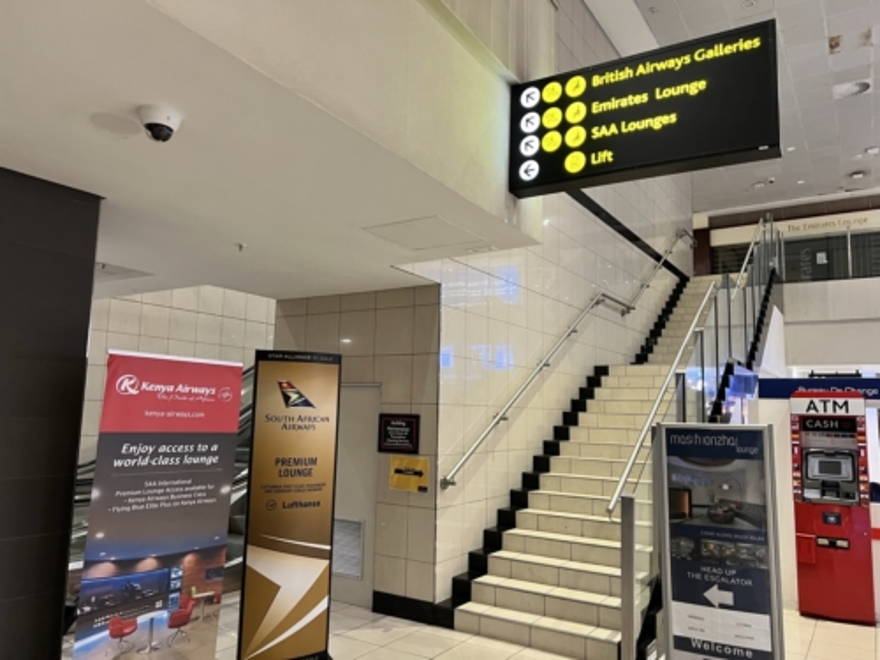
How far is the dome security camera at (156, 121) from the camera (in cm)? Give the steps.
Opposite edges: (138, 117), (181, 117)
Real size ~ 17.2 cm
Apparent size = 181 - 138 = 43 px
Focal length ~ 650 px
Distance = focal length * real size / apparent size = 650 * 17.2 / 43 = 260.0 cm
